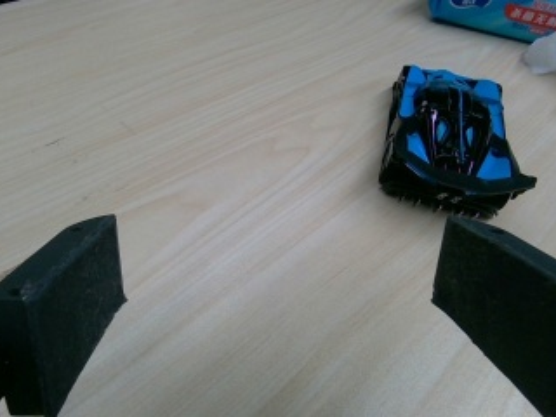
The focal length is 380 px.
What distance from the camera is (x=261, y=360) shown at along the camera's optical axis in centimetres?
15.2

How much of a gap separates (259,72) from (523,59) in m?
0.234

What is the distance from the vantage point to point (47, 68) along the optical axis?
289 mm

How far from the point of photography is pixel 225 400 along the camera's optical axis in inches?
5.55

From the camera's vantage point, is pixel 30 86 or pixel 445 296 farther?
pixel 30 86

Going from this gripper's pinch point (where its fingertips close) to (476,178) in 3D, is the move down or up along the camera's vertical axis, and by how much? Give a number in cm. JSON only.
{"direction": "up", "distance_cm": 2.2}

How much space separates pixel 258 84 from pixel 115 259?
0.233 metres

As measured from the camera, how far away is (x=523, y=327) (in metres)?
0.077

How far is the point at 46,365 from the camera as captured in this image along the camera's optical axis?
0.061 m

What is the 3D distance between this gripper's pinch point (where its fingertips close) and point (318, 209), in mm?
99

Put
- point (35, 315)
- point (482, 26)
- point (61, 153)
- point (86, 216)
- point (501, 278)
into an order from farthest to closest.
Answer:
1. point (482, 26)
2. point (61, 153)
3. point (86, 216)
4. point (501, 278)
5. point (35, 315)

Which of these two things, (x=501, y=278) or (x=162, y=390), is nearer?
(x=501, y=278)

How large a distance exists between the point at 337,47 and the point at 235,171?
188 millimetres

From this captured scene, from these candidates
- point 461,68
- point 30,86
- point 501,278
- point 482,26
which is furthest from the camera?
point 482,26

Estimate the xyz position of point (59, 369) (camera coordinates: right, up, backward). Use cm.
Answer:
(-4.0, -3.0, -6.6)

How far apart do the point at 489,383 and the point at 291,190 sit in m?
0.127

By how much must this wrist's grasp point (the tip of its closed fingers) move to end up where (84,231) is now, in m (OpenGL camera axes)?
(-0.043, 0.002, 0.032)

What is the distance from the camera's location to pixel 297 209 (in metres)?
0.209

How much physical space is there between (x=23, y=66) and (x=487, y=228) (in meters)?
0.345

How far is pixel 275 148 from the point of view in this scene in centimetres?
24.3

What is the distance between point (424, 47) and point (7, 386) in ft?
1.270

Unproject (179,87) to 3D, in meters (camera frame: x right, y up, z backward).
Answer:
(-0.075, 0.092, -0.283)

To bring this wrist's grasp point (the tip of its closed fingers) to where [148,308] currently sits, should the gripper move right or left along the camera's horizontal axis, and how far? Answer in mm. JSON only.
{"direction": "left", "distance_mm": 57}

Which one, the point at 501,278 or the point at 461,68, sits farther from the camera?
the point at 461,68

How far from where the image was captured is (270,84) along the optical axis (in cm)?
29.5

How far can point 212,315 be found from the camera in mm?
163

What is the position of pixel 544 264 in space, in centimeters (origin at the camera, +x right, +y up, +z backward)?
(5.0, -1.1, -7.6)
